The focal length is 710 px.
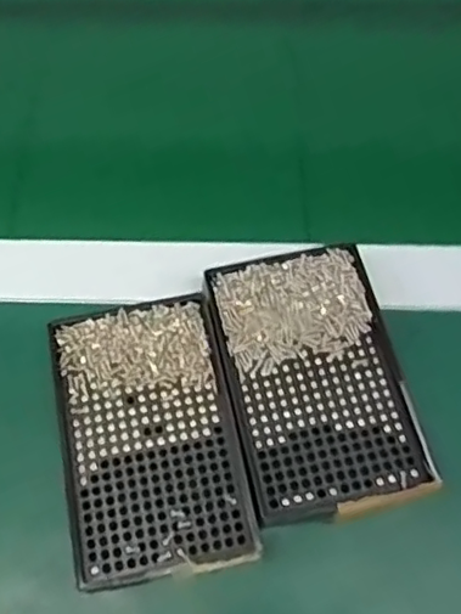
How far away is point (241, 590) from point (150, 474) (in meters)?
0.087

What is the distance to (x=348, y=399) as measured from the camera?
0.381m

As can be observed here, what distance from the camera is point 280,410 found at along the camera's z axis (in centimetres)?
37.8

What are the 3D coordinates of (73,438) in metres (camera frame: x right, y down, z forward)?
(-0.082, 0.068, 0.368)

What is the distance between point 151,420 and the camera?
373 millimetres

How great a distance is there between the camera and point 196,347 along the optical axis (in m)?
0.383

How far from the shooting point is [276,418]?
0.376 metres

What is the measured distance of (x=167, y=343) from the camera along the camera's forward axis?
15.09 inches

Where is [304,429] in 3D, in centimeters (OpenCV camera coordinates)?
(3.8, 6.3, 37.3)

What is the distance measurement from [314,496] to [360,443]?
1.44 inches

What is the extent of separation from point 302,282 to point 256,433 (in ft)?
0.283

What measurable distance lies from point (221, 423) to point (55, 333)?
0.334 feet

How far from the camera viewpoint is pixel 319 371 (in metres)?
0.386

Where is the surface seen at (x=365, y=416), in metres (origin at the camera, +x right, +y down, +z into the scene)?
(0.069, 0.056, 0.377)

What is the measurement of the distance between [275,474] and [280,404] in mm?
36

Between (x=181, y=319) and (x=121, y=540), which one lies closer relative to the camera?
(x=121, y=540)

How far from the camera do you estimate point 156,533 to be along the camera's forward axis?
1.156 ft

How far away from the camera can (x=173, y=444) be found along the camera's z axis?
36.9cm

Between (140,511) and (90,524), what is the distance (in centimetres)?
2.5
